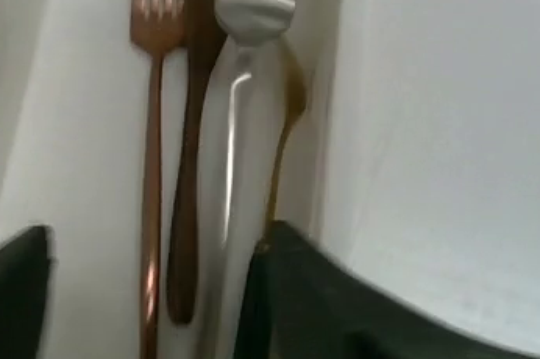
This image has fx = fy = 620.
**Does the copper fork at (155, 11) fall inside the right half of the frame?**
no

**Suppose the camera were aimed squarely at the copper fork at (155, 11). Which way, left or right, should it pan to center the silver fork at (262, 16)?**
right

